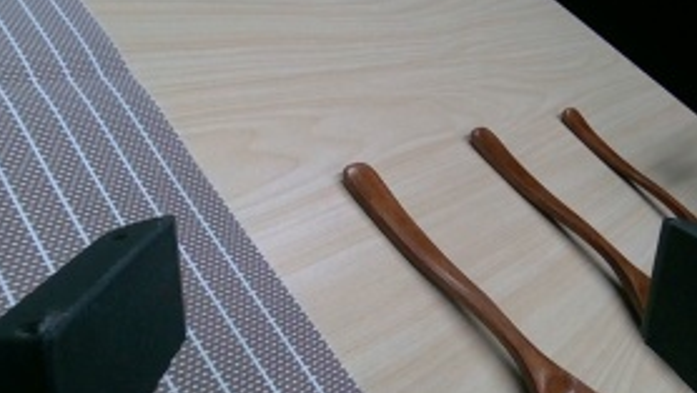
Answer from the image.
**Question:** I want to know how far point 660,156 is from the camera.
A: 15.7 cm B: 25.3 cm C: 41.0 cm
**Answer:** C

**Question:** I want to know how far point 462,23 is from the camera.
A: 63.3 cm B: 93.7 cm C: 138.5 cm D: 42.8 cm
**Answer:** D

**Question:** I want to know how far point 547,48 is from the camera.
A: 22.2 cm B: 10.5 cm C: 46.9 cm
**Answer:** C

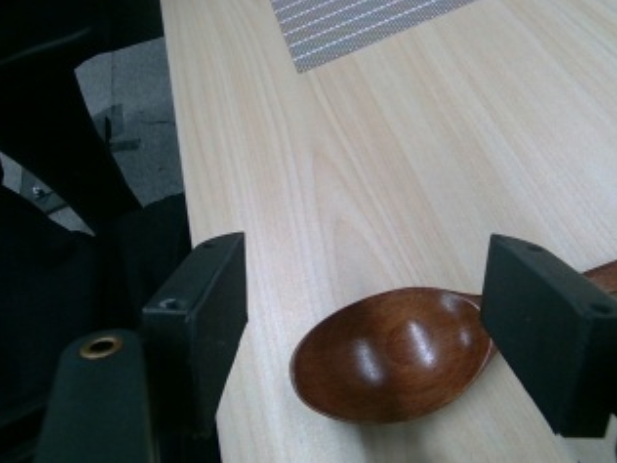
**Question:** I want to know how far point 530,102 is from the camera.
A: 2.9 cm B: 18.3 cm C: 10.0 cm D: 5.4 cm
**Answer:** B

**Question:** I want to know how far point 582,383 is from the camera.
A: 12.1 cm B: 6.5 cm
**Answer:** B

**Question:** I want to know how far point 106,297 is from the camera.
A: 50.5 cm B: 16.9 cm C: 29.2 cm D: 9.7 cm
**Answer:** C

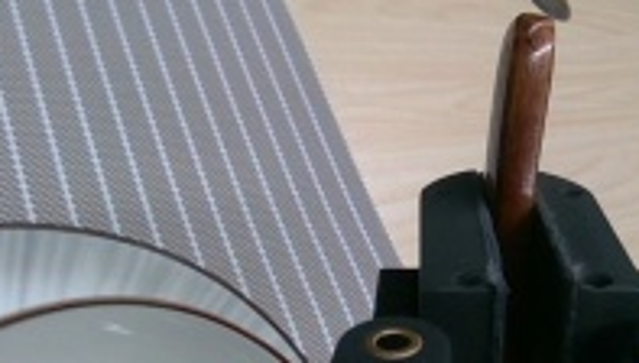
**Question:** I want to know how far point 290,251 is from the camera.
A: 89.2 cm B: 29.4 cm C: 155.3 cm D: 51.2 cm
**Answer:** B

**Question:** I want to know how far point 244,260 is from the camera.
A: 28.2 cm B: 18.3 cm
**Answer:** A

**Question:** I want to know how far point 384,251 is from the camera.
A: 7.7 cm B: 63.9 cm C: 31.6 cm D: 15.7 cm
**Answer:** C

